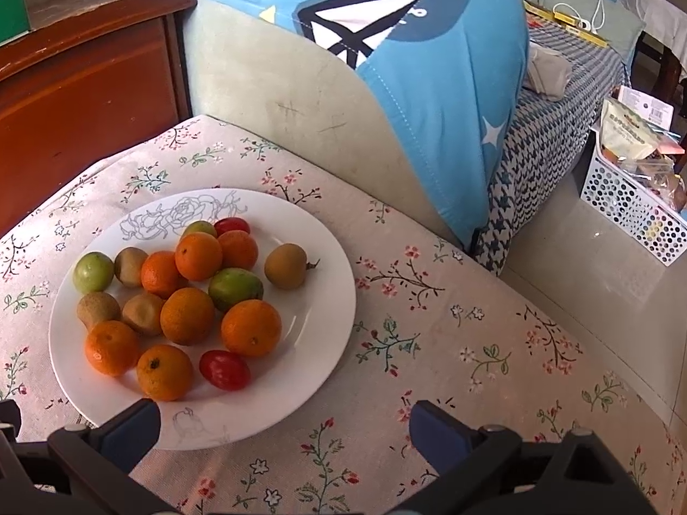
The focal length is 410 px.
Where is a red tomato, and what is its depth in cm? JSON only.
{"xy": [224, 369], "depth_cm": 21.4}
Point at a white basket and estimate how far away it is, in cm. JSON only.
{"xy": [608, 197], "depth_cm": 78.8}
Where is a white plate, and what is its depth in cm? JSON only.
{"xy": [318, 312], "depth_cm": 24.4}
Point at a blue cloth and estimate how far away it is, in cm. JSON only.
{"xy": [426, 23], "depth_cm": 18.5}
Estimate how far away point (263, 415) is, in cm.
20.5
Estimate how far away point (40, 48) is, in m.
0.23
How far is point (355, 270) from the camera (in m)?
0.27
